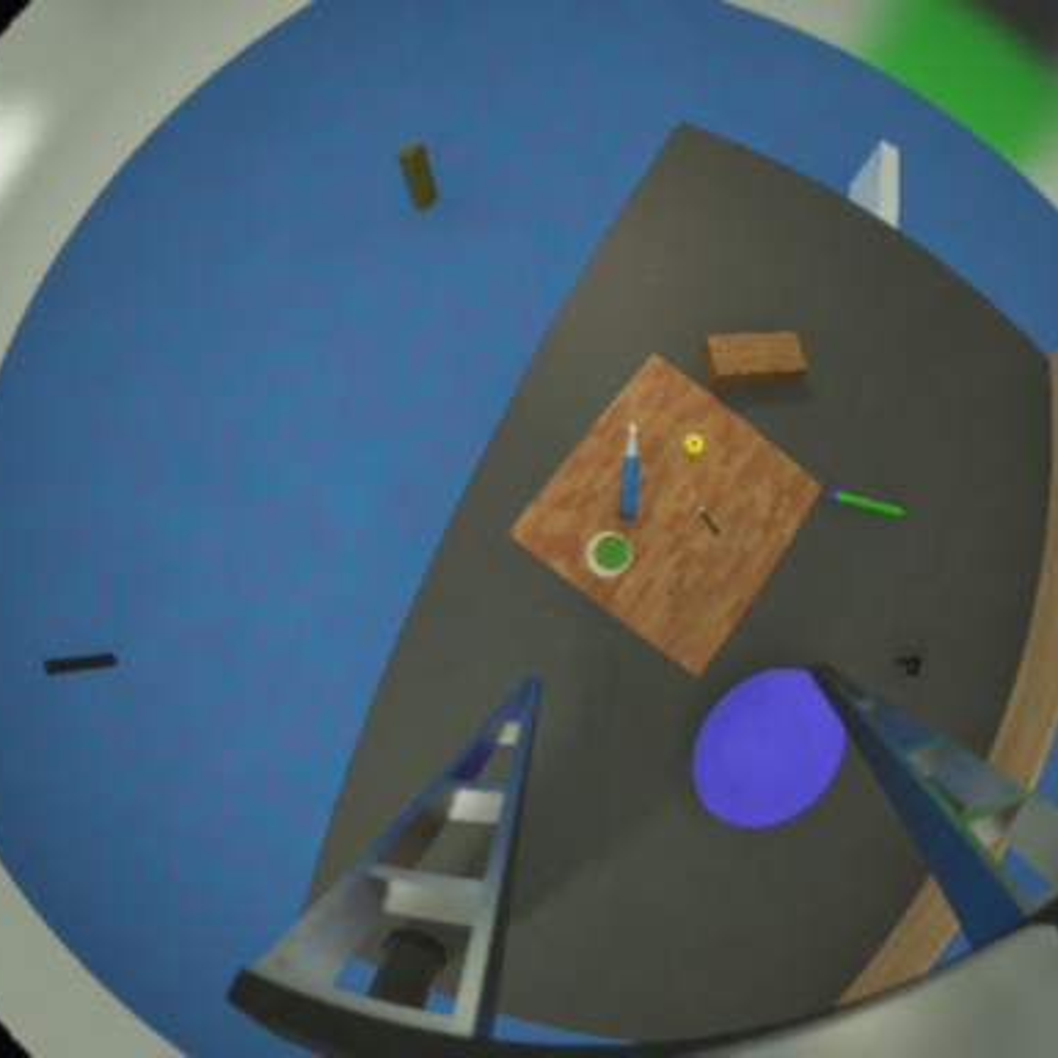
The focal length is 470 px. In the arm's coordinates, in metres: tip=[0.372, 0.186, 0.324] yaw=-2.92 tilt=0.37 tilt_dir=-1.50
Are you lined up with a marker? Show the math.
Marker: at (629, 480)
Going straight down, the gripper lands at: (591, 606)
Offset right in the picture ≈ 0.041 m
Offset up in the picture ≈ 0.135 m
Picture right, in the arm's axes = (cos(yaw), sin(yaw)) = (cos(-2.92), sin(-2.92)) = (-0.976, -0.220)
Picture up, in the arm's axes = (-sin(yaw), cos(yaw)) = (0.220, -0.976)
Move = offset right * picture right + offset up * picture up = 0.041 * (-0.976, -0.220) + 0.135 * (0.220, -0.976) = (-0.010, -0.141) m
New position = tip + move = (0.372, 0.186) + (-0.010, -0.141) = (0.362, 0.045) m
Length of the move = sqrt((-0.010)^2 + (-0.141)^2) = 0.141 m
Lined up (within 0.02 m)? 0.141 >= 0.02, so no
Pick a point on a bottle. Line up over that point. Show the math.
Bottle: at (607, 555)
Going straight down, the gripper lands at: (591, 606)
Offset right in the picture ≈ 0.007 m
Offset up in the picture ≈ 0.051 m
Picture right, in the arm's axes = (cos(yaw), sin(yaw)) = (cos(-2.92), sin(-2.92)) = (-0.976, -0.220)
Picture up, in the arm's axes = (-sin(yaw), cos(yaw)) = (0.220, -0.976)
Move = offset right * picture right + offset up * picture up = 0.007 * (-0.976, -0.220) + 0.051 * (0.220, -0.976) = (0.004, -0.051) m
New position = tip + move = (0.372, 0.186) + (0.004, -0.051) = (0.376, 0.135) m
Length of the move = sqrt(0.004^2 + (-0.051)^2) = 0.051 m
Lined up before the move (within 0.02 m)? 0.051 >= 0.02, so no
